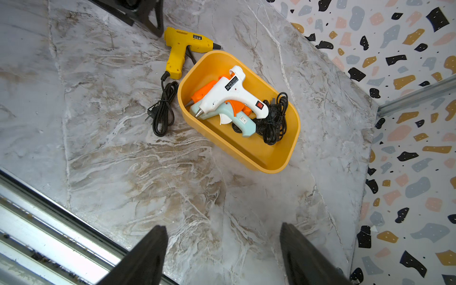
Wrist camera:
Question: The yellow glue gun at pixel <179, 39> remains still. In the picture, must the yellow box at pixel <268, 158> travel down or up to get to it?
A) down
B) up
Answer: B

Question: Name the horizontal side of the yellow glue gun at pixel <179, 39>, as seen in the picture, where the gripper is.
A) left
B) right
Answer: B

Question: Horizontally, relative to the yellow glue gun at pixel <179, 39>, is the yellow box at pixel <268, 158> left or right in the picture?
A) right
B) left
Answer: A

Question: gripper goes 0.5 meters forward, fingertips short of the white glue gun at pixel <228, 89>?
A) Yes
B) No
Answer: B

Question: quick one: in the image, would the white glue gun at pixel <228, 89> go down or up to get to the yellow box at pixel <268, 158>?
A) down
B) up
Answer: A

